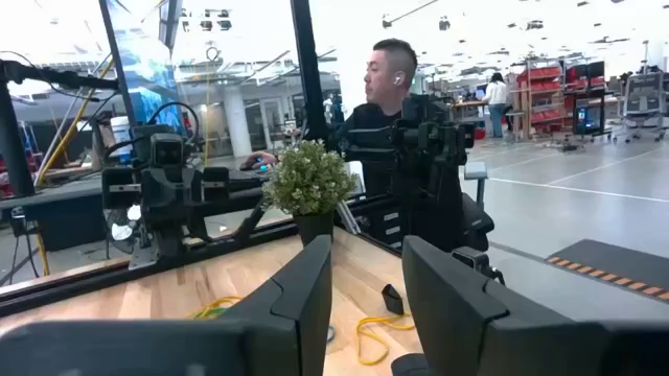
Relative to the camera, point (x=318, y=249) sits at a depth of 9.4 cm.
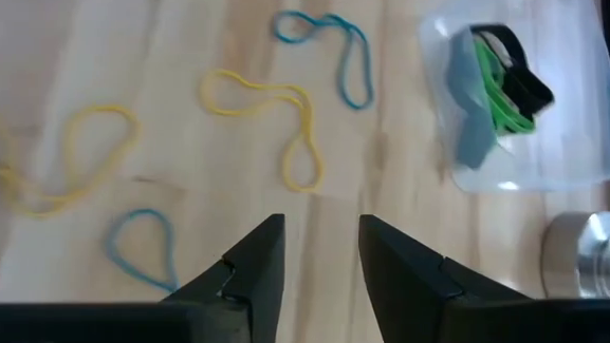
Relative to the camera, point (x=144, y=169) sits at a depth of 21.9 cm.
